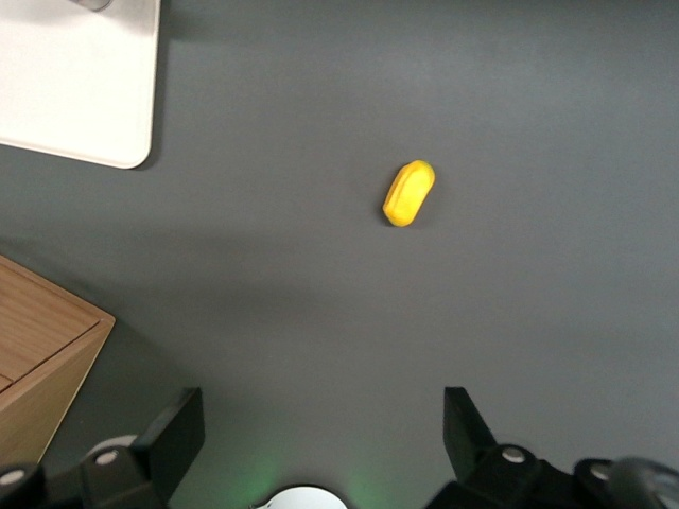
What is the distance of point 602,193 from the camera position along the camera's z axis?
0.52m

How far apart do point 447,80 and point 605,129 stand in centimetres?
20.6

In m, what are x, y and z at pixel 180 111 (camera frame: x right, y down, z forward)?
(-0.197, -0.173, 0.489)

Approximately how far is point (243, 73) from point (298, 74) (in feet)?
0.21

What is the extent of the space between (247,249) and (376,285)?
17.7 centimetres

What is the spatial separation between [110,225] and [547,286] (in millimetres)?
588

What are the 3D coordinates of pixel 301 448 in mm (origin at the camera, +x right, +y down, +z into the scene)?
(-66, 299, 630)

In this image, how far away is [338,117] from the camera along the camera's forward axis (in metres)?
0.49

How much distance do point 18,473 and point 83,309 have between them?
529mm

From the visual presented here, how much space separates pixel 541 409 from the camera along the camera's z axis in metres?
0.61

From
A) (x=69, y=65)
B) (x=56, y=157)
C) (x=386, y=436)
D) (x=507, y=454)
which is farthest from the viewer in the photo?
(x=386, y=436)

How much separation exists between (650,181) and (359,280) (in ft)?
1.29

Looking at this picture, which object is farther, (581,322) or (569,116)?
(581,322)

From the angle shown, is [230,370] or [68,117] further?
[230,370]

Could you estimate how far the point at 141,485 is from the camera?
0.08m

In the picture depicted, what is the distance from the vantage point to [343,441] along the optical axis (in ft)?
2.06

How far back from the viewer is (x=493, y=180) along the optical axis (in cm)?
51.4

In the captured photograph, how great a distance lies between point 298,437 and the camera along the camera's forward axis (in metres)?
0.62

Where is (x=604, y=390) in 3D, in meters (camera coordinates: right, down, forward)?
(0.388, 0.203, 0.604)

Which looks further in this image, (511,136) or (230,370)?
(230,370)

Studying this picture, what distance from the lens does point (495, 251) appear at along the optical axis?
54.1 centimetres

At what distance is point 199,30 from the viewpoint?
0.46 m

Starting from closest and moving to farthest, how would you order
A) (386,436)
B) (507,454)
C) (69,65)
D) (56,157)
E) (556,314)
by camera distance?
(507,454) → (69,65) → (56,157) → (556,314) → (386,436)
